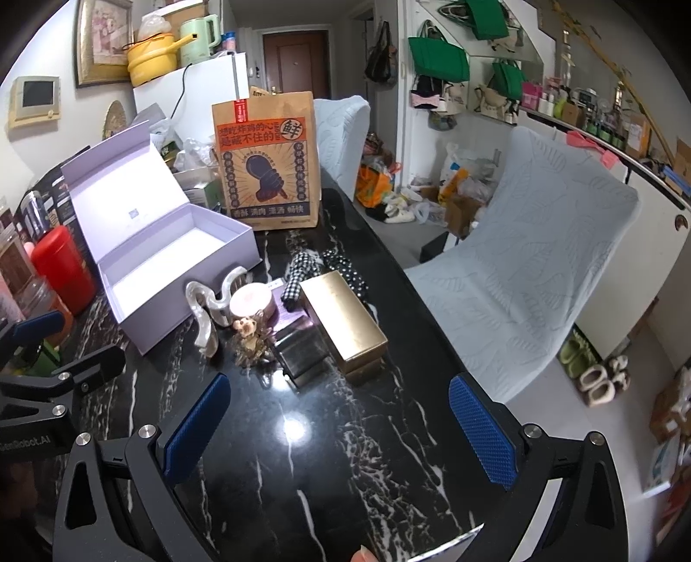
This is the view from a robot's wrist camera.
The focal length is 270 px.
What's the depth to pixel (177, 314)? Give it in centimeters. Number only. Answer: 29.3
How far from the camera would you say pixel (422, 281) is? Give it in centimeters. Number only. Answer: 73.9
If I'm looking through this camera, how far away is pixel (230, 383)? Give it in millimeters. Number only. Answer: 244
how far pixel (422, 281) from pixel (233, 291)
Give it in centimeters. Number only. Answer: 56.9
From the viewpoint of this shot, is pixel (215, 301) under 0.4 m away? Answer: yes
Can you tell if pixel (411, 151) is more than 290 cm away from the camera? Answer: no
